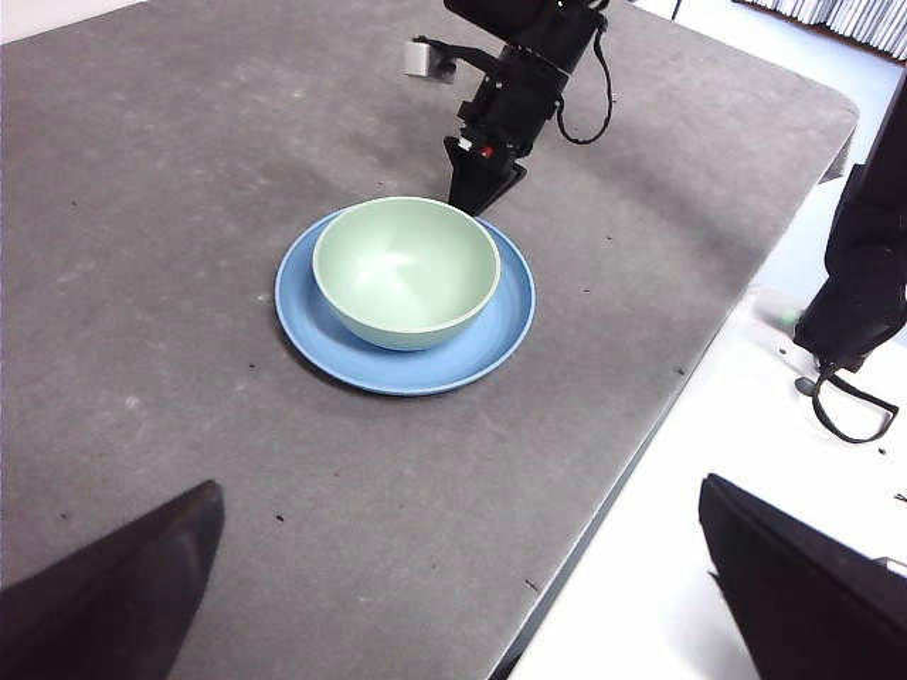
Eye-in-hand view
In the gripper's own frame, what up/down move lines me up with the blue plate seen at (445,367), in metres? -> Down by 0.117 metres.
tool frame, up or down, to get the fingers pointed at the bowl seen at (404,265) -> Down.
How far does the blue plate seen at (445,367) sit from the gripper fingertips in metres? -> About 0.360 metres.
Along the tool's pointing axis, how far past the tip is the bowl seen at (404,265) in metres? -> About 0.413 metres.
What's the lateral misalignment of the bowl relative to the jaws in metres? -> Left by 0.050 metres.
